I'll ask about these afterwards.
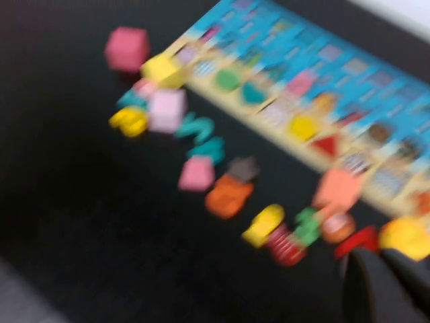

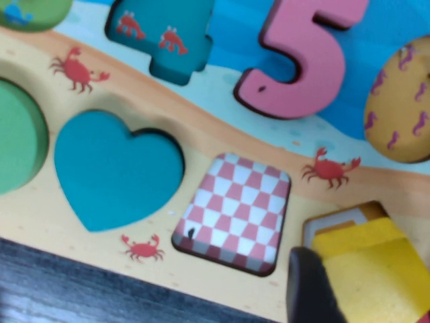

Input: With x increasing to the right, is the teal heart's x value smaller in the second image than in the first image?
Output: Yes.
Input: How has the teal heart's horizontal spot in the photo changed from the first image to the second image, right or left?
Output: Left.
